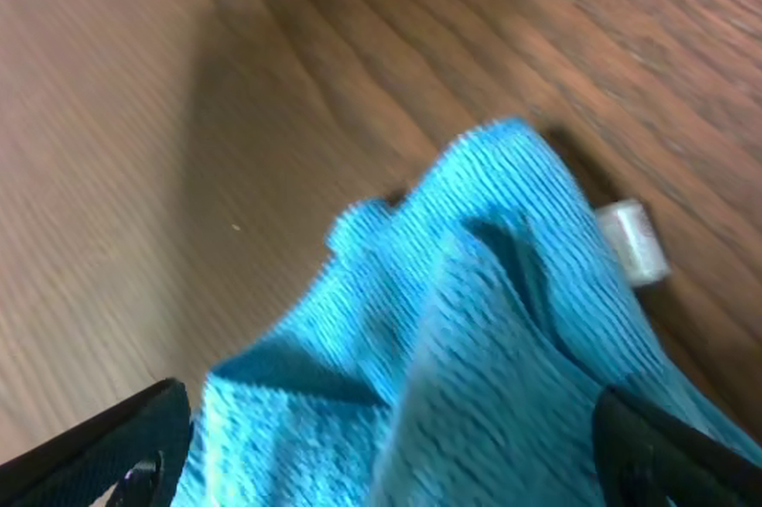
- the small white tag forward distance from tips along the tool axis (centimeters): 5
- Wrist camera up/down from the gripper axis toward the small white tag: up
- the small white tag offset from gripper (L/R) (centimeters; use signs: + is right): 7
